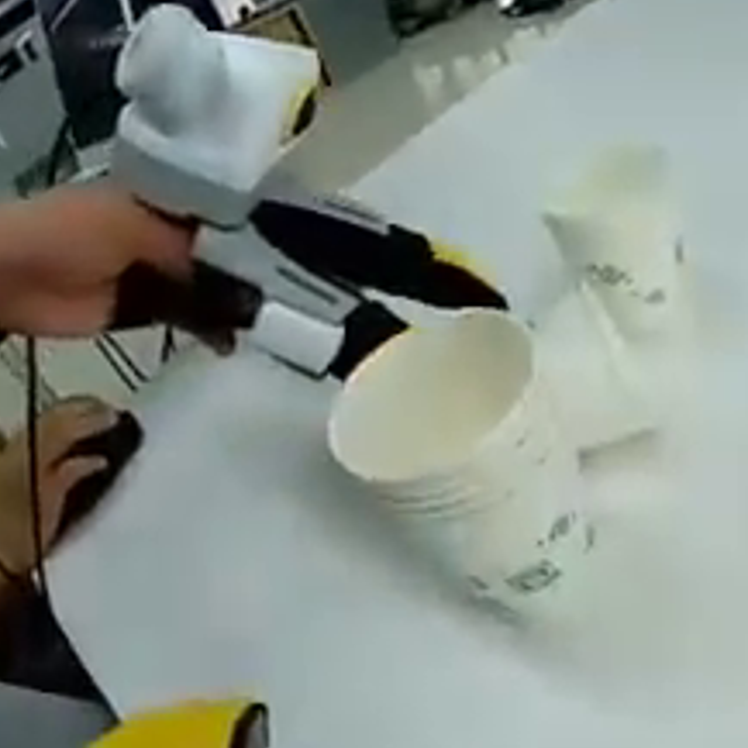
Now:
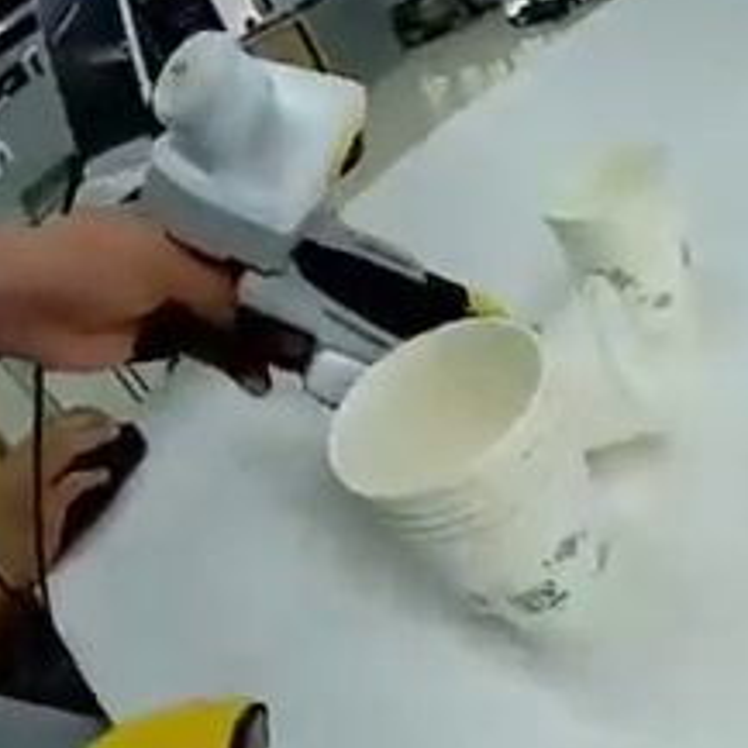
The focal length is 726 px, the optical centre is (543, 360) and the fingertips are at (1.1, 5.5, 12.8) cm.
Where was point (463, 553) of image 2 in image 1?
[459, 535]
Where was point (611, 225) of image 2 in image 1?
[607, 223]
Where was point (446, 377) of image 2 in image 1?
[444, 365]
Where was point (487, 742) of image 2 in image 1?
[485, 733]
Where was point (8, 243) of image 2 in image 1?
out of view
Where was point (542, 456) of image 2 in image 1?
[536, 444]
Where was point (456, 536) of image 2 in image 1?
[452, 517]
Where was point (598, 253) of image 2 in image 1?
[592, 250]
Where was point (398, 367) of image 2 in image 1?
[398, 355]
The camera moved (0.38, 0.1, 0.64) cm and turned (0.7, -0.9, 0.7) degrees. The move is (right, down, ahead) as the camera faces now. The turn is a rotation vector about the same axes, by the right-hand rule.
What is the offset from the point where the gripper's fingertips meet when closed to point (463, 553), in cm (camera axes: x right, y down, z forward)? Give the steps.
Same point in image 1: (459, 535)
Lens distortion: small
With the camera's turn undone = (459, 535) rotated by (-0.7, 0.9, -0.7) degrees = (472, 545)
Disparity in x = 472 - 463 = 9 px, too small to triangulate
Estimated depth ≈ 22.1 cm
Right of the camera ≈ -2.5 cm
Down from the camera ≈ 6.1 cm
Offset = (right, down, depth) - fingertips = (-2.5, 6.1, 22.1) - (1.1, 5.5, 12.8) = (-3.6, 0.6, 9.3) cm
Between the fingers? no
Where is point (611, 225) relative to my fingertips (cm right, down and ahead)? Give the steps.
Same point in image 1: (607, 223)
Lens distortion: small
With the camera's turn undone = (607, 223) rotated by (-0.7, 0.9, -0.7) degrees = (617, 231)
Disparity in x = 617 - 611 = 6 px, too small to triangulate
Estimated depth ≈ 32.3 cm
Right of the camera = (x - centre x) · depth / focal length = (611 - 543) · 32.3 / 726 = 3.0 cm
Down from the camera = (y - centre y) · depth / focal length = (225 - 360) · 32.3 / 726 = -6.0 cm
Offset = (right, down, depth) - fingertips = (3.0, -6.0, 32.3) - (1.1, 5.5, 12.8) = (1.9, -11.5, 19.5) cm
Between the fingers? no
